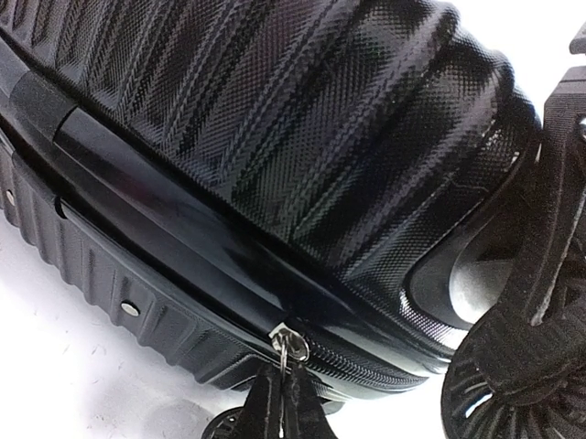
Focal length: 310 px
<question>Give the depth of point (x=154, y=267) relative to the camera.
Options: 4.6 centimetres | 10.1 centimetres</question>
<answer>10.1 centimetres</answer>
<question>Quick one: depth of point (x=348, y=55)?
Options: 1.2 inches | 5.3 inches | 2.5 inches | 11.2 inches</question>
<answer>2.5 inches</answer>
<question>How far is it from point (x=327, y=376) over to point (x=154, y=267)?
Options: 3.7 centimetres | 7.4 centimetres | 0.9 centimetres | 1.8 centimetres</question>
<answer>7.4 centimetres</answer>
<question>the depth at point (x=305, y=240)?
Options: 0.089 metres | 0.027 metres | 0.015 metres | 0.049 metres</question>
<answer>0.089 metres</answer>
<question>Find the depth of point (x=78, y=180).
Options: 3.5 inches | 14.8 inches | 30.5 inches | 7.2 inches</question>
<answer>3.5 inches</answer>
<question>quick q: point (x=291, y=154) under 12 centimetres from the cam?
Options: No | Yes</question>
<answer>Yes</answer>
